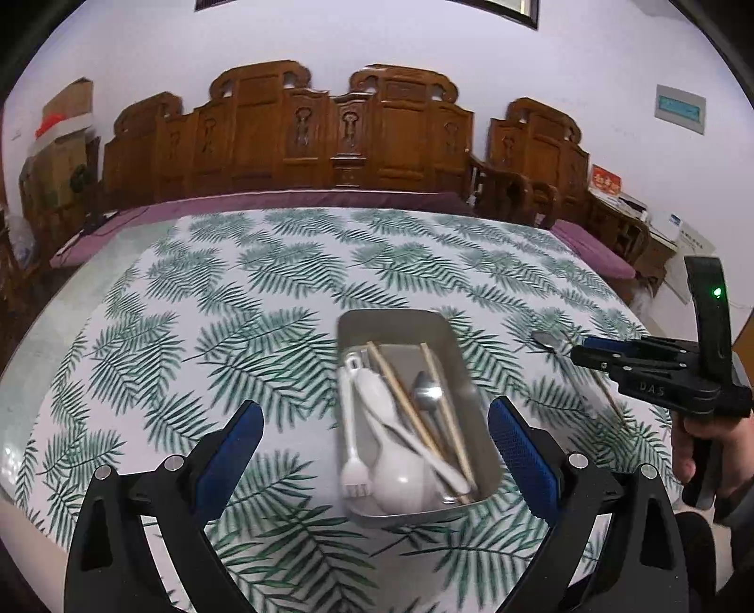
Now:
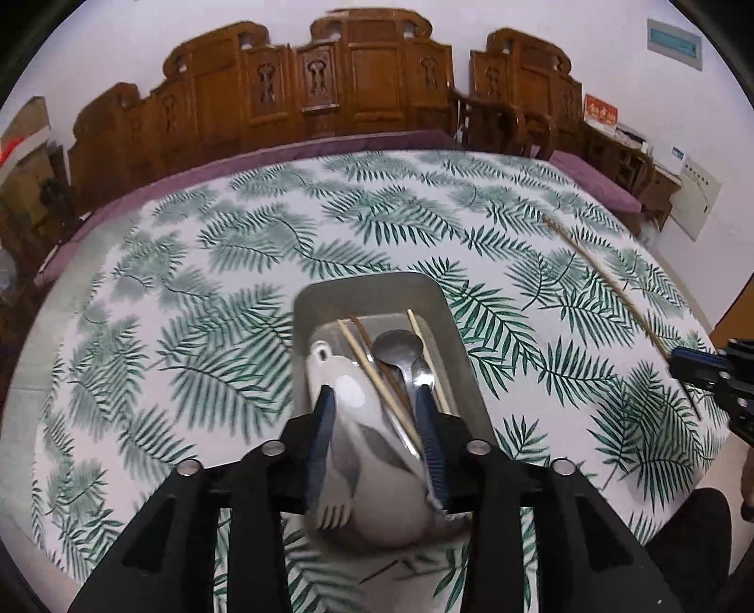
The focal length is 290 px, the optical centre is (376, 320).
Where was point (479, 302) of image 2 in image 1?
[478, 343]
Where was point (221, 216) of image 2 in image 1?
[260, 244]
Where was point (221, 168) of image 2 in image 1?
[252, 199]
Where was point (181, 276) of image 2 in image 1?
[221, 288]
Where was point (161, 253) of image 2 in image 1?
[200, 265]
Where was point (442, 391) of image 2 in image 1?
[446, 406]
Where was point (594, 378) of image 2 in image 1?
[571, 409]
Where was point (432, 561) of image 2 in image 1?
[434, 540]
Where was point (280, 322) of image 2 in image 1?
[315, 340]
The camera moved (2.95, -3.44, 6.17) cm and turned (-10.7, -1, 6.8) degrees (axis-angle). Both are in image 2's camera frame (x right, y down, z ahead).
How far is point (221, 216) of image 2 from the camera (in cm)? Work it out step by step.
Match in image 1: (260, 244)
Lens distortion: too large to triangulate
Depth: about 43.0 cm
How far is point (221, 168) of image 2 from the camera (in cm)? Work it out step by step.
Match in image 1: (252, 199)
Lens distortion: too large to triangulate
Depth: about 92.7 cm
